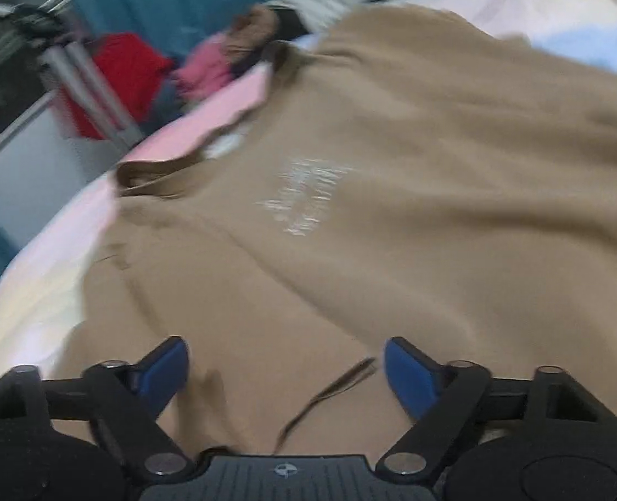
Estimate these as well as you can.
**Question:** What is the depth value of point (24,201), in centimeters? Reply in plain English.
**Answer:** In camera coordinates, point (24,201) has a depth of 132.7 centimeters.

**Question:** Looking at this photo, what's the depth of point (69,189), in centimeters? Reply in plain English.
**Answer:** Point (69,189) sits 140.0 centimeters from the camera.

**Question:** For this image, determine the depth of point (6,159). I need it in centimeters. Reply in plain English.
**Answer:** Along the camera's viewing axis, point (6,159) is 123.7 centimeters out.

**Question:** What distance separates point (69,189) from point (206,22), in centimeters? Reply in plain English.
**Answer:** The real-world distance between point (69,189) and point (206,22) is approximately 84.7 centimeters.

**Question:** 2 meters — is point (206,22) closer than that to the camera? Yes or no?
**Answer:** yes

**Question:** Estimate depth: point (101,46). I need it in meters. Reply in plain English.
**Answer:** The distance from the camera to point (101,46) is 0.991 meters.

